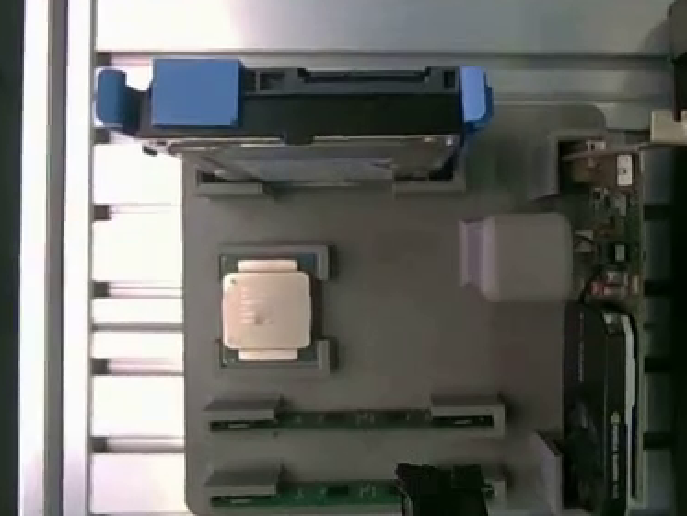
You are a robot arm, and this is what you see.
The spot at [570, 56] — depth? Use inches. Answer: 14.6
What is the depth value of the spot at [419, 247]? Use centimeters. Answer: 36.8
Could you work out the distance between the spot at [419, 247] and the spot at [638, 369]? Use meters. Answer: 0.124
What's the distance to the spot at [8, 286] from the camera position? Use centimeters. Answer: 125.3
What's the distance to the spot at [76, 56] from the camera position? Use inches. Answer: 15.1
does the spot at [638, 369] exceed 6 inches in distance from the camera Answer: yes
